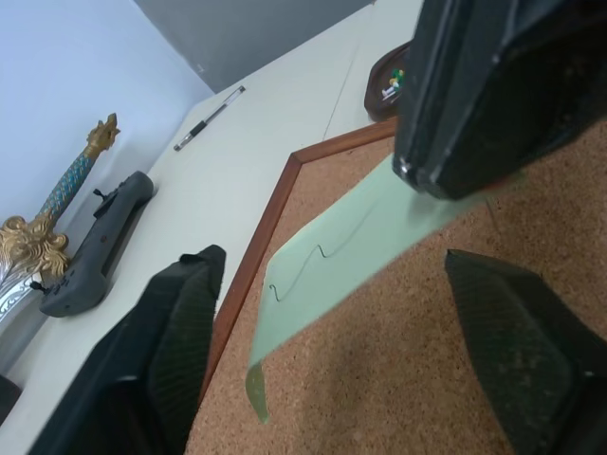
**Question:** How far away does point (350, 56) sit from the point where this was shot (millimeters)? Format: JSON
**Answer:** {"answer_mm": 405}

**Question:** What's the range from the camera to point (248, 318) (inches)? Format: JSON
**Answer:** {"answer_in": 8.6}

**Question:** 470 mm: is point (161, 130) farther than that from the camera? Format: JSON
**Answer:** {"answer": true}

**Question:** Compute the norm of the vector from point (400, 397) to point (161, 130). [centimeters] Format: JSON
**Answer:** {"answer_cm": 64.7}

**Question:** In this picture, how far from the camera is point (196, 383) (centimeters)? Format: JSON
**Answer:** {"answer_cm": 8.0}

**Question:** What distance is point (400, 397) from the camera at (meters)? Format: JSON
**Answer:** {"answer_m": 0.138}

